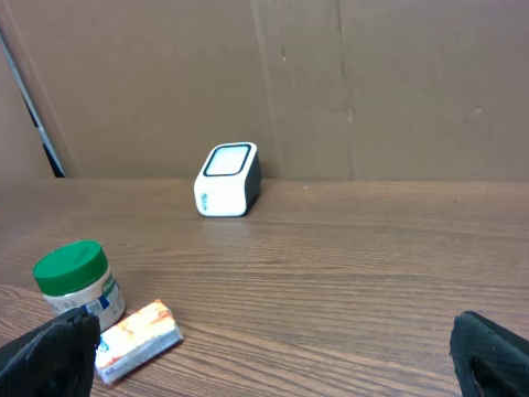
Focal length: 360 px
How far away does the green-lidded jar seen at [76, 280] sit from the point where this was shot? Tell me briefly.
The green-lidded jar seen at [76, 280] appears at a camera distance of 34.2cm.
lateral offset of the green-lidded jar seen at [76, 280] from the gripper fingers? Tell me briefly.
Laterally, the green-lidded jar seen at [76, 280] lies away from the gripper tips by 20.0cm left.
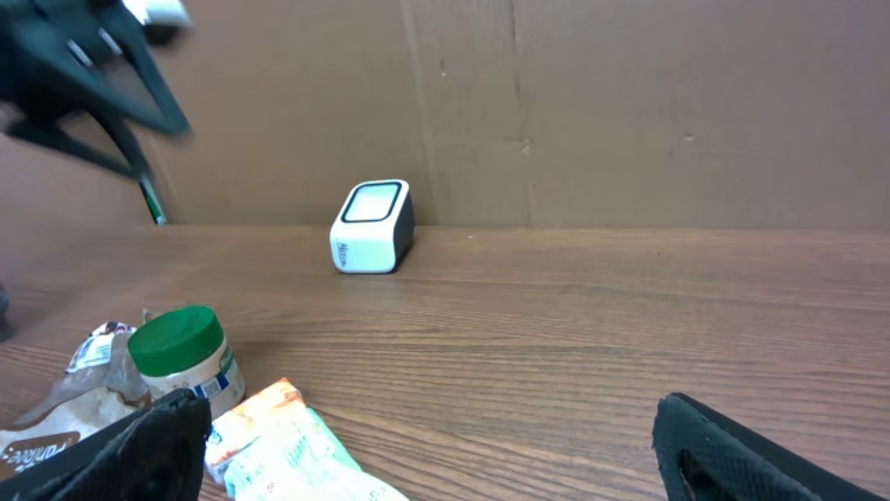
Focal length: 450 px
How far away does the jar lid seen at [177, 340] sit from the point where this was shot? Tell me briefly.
The jar lid seen at [177, 340] appears at a camera distance of 34.3cm.
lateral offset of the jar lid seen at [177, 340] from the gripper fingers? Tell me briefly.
Laterally, the jar lid seen at [177, 340] lies away from the gripper tips by 20.4cm left.
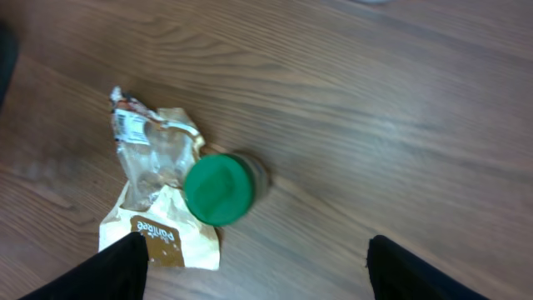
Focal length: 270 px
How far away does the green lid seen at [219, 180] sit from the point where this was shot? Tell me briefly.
The green lid seen at [219, 180] appears at a camera distance of 24.3cm.
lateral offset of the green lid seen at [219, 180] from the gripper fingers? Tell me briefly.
Laterally, the green lid seen at [219, 180] lies away from the gripper tips by 4.1cm left.
